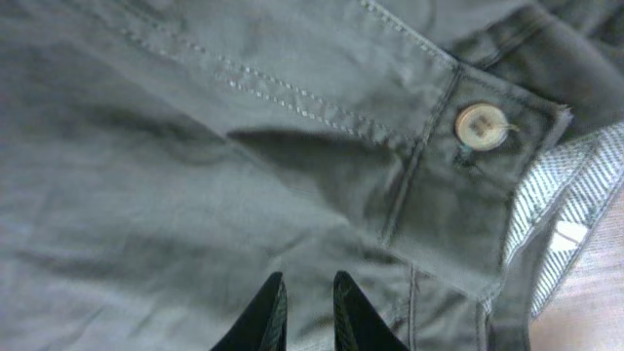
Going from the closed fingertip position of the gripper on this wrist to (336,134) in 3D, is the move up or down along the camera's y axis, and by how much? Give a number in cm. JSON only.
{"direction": "up", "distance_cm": 5.9}

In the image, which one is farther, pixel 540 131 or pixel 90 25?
pixel 540 131

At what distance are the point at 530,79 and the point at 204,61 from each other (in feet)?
0.615

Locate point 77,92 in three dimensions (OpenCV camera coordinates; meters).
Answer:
(-0.122, -0.043, 0.162)

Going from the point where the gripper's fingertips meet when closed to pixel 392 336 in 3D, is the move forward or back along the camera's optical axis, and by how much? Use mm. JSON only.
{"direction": "back", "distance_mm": 35}

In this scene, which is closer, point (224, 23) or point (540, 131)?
point (224, 23)

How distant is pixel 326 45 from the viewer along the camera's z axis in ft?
0.577

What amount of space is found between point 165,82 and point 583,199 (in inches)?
10.30

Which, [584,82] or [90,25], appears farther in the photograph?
[584,82]

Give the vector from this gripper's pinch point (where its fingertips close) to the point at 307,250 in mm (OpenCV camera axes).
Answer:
(-3, 12, 102)

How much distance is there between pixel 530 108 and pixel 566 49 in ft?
0.119

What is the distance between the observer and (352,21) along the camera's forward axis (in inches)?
6.67

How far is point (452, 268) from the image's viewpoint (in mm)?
211

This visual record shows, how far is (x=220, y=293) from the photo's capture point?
0.191 meters

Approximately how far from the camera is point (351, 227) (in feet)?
0.656

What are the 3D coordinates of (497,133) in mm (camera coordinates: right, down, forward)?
(112, -26, 191)

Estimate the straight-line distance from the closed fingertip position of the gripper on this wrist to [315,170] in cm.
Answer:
10.1

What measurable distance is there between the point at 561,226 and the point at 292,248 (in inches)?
6.93

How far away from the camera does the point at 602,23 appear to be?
167 millimetres

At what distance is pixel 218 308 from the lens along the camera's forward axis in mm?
192

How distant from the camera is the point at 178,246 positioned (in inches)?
7.21

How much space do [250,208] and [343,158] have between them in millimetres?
63

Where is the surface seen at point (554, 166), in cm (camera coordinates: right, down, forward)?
(14.8, -0.6, 19.3)

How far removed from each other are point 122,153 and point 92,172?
0.020 meters

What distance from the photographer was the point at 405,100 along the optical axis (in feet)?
0.611
